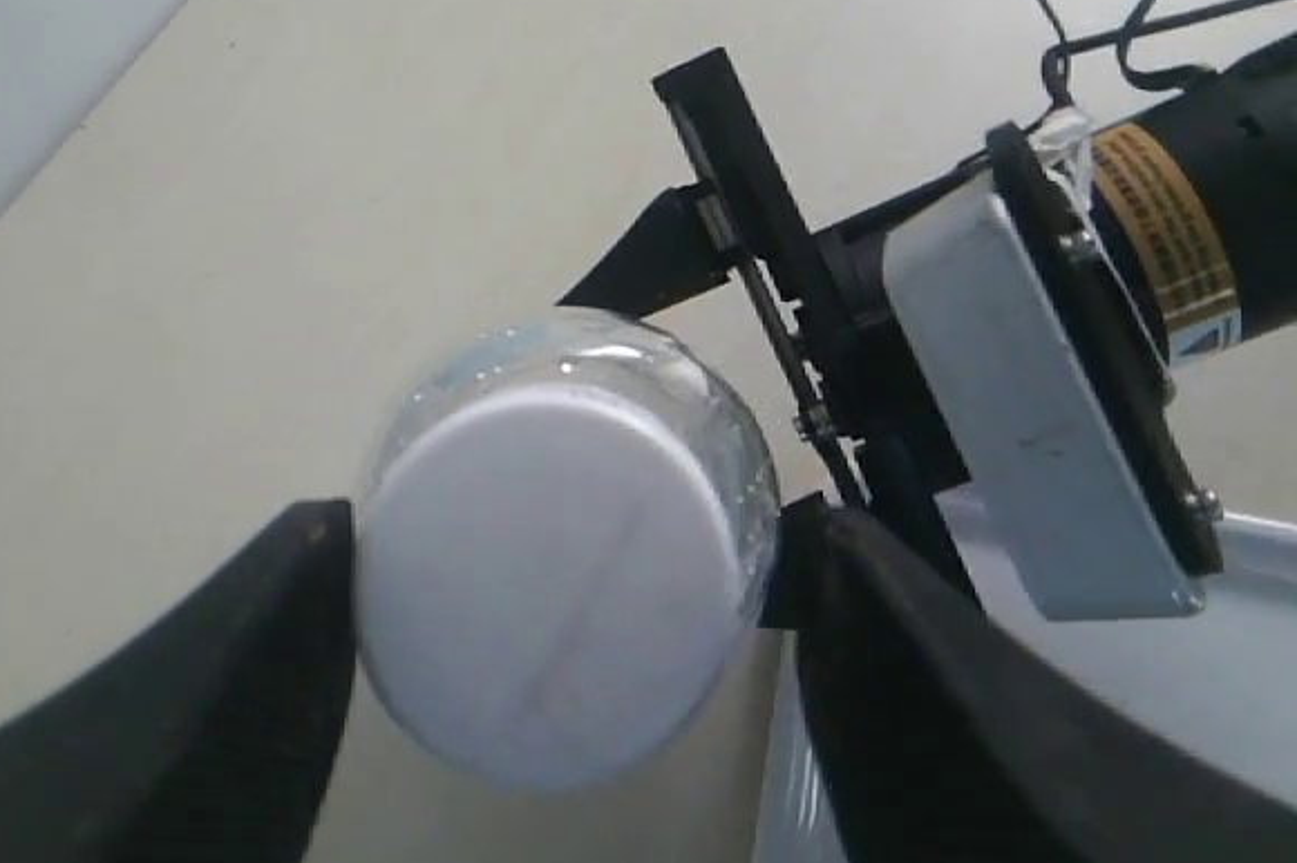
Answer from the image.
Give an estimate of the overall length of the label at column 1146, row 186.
5.1 cm
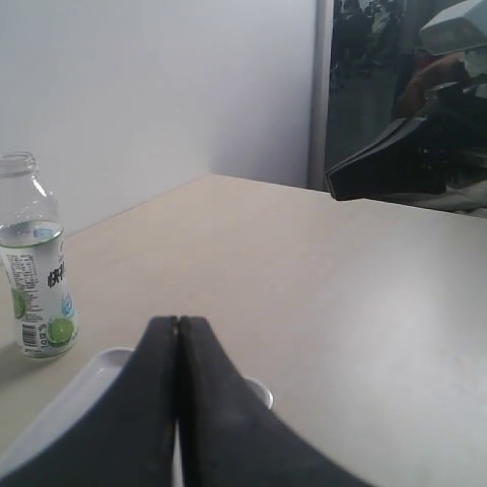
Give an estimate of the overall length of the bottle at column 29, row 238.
22.4 cm
